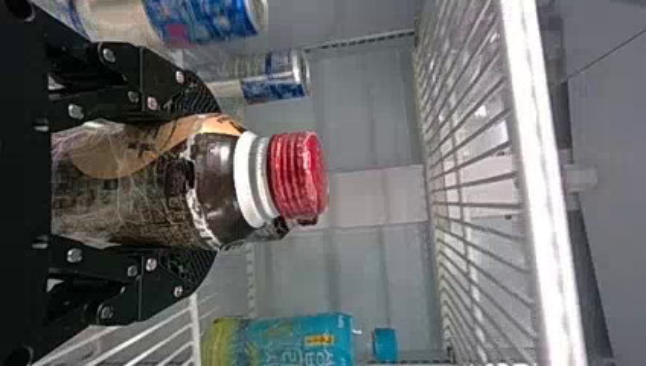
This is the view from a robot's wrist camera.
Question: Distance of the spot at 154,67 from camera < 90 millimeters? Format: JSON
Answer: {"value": false}

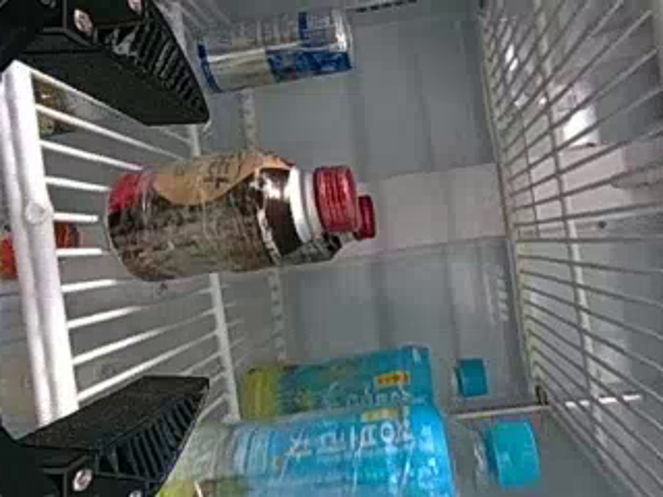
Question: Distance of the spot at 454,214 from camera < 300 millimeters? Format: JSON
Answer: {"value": false}

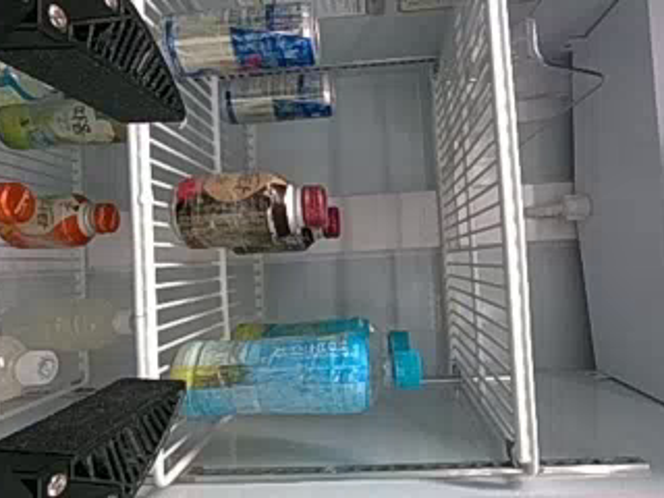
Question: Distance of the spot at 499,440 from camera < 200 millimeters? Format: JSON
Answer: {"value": false}

